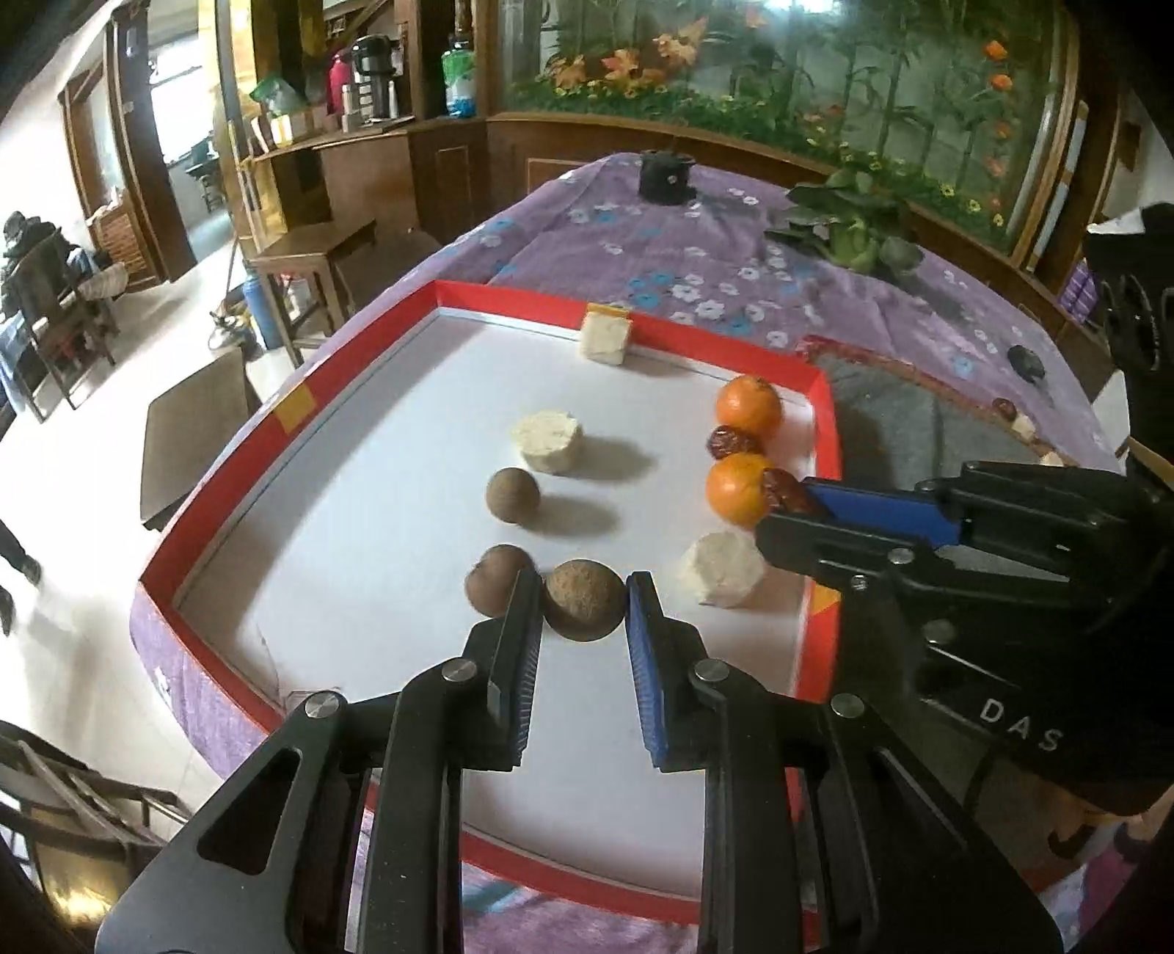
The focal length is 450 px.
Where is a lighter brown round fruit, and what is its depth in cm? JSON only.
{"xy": [491, 581], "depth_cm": 14.4}
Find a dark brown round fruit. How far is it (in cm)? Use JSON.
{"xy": [585, 601], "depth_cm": 10.8}
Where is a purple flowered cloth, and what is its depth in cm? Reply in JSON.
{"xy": [698, 263], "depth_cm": 36.4}
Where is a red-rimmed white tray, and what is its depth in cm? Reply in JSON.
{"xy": [315, 564], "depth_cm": 16.5}
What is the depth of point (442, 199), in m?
1.236
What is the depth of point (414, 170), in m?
1.106
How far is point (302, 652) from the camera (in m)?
0.140
